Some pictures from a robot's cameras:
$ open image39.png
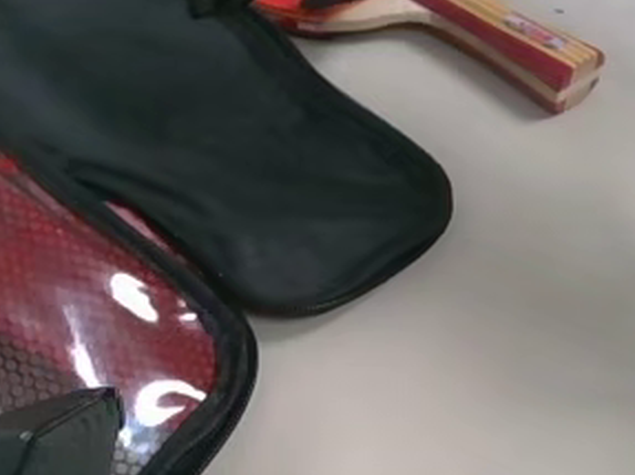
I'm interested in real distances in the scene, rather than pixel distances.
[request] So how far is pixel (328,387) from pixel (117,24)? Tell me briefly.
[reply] Best guess: 0.221 m.
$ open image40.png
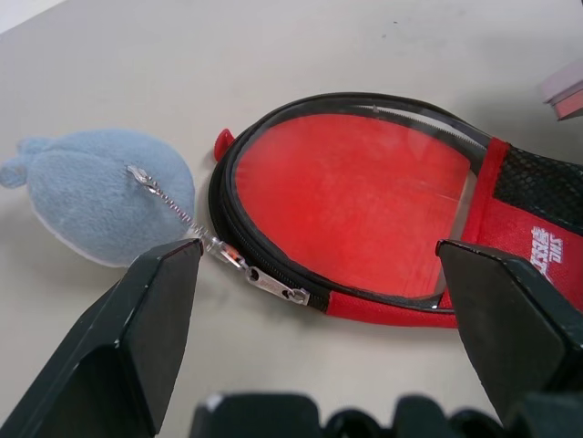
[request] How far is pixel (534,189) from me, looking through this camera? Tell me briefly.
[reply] Estimated at 0.207 m.
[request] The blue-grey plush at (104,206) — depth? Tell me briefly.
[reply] That's 0.148 m.
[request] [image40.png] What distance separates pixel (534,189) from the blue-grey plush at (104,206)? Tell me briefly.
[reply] Straight line: 0.228 m.
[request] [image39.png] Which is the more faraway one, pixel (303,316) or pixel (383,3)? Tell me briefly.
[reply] Pixel (383,3) is further.
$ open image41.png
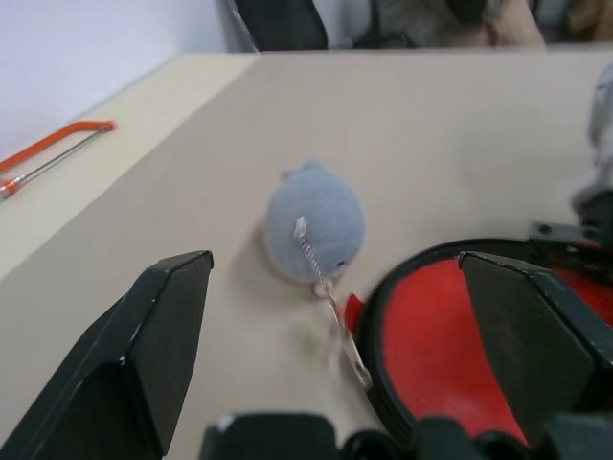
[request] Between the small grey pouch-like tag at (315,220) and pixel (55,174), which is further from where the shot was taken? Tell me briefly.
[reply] Pixel (55,174) is more distant.
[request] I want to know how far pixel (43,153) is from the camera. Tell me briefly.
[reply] Roughly 0.508 m.
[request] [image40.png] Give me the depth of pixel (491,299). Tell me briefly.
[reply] 0.077 m.
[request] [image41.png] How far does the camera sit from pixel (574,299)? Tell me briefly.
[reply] Depth: 0.070 m.
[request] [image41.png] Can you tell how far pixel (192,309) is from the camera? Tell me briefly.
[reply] 0.086 m or so.
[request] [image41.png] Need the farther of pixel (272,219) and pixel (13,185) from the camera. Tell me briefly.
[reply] Pixel (13,185).
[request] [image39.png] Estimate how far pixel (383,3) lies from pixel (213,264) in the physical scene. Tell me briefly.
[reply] They're about 0.180 m apart.
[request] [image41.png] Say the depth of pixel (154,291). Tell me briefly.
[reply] Pixel (154,291) sits about 0.070 m away.
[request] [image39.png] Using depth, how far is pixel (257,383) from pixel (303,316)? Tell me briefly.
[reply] Best guess: 0.032 m.
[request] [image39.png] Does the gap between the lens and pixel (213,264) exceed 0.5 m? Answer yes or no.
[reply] No
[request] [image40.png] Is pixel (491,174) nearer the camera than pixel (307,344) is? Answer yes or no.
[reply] No
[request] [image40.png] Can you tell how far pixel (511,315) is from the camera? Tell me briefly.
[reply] It's 0.070 m away.
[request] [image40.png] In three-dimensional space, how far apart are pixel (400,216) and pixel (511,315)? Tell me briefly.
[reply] About 0.136 m, straight-line.
